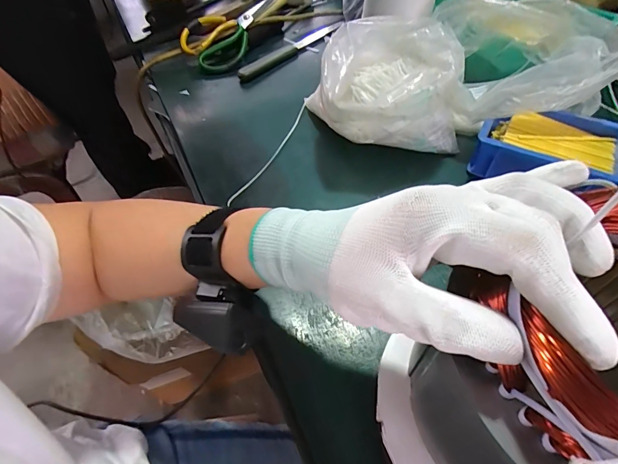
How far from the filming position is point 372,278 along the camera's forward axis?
16.5 centimetres

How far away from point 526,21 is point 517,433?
1.570 feet

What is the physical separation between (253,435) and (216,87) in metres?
0.502

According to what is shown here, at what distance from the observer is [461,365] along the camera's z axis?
17.2 cm

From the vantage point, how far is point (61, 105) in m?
1.170

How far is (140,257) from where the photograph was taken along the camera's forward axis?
0.278 m

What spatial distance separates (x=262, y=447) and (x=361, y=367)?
21.6cm

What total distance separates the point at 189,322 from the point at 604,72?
47.3 centimetres

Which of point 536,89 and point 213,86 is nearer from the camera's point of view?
point 536,89

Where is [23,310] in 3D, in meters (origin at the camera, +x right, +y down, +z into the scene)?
(-0.193, 0.053, 0.243)

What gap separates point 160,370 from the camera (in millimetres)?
779

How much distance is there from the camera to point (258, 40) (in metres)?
0.613

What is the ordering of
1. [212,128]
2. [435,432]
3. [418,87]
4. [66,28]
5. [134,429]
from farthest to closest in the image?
[66,28] > [212,128] > [134,429] > [418,87] > [435,432]

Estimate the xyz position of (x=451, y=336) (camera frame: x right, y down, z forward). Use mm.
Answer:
(57, 42, 145)

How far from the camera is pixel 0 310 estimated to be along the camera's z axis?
0.743 ft

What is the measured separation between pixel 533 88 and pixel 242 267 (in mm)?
372

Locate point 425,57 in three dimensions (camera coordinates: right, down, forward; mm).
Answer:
(138, -206, 424)

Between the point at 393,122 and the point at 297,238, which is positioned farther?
the point at 393,122

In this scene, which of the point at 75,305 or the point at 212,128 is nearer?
the point at 75,305

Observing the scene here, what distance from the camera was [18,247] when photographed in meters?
0.237

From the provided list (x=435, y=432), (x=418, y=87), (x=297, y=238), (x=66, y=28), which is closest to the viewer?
(x=297, y=238)

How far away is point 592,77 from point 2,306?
0.556 meters

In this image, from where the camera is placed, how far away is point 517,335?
13.7cm
